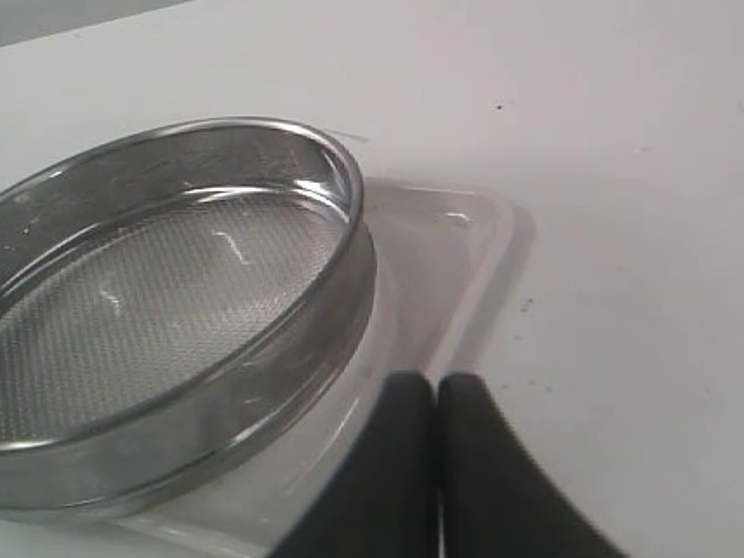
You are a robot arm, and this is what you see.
**If the white tray at (442, 240) stays put, does the gripper need to shift left to align with it?**
no

**Given that the sieve won't move, must the white tray at (442, 240) go left or right to reach it?**
left

**Quick check: if the gripper pushes 10 centimetres straight ahead, do the fingertips go beyond the sieve?**
no

